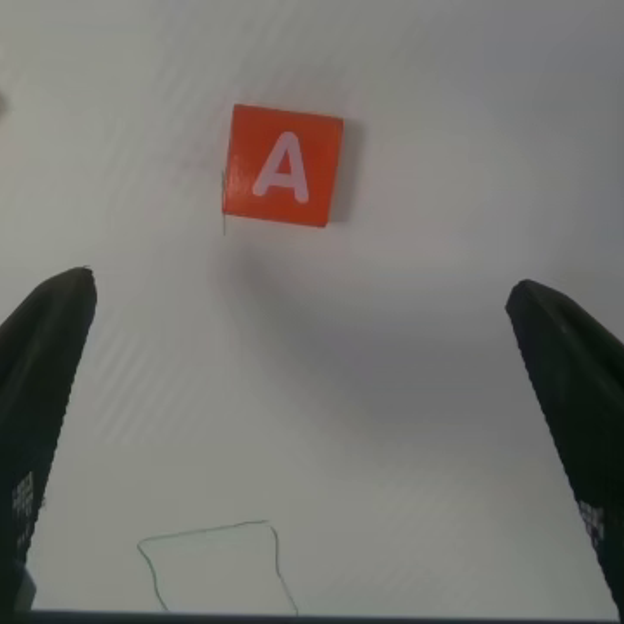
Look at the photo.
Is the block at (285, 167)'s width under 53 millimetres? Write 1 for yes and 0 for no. 1
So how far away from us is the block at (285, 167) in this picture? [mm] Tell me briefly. The camera is 152 millimetres from the block at (285, 167).
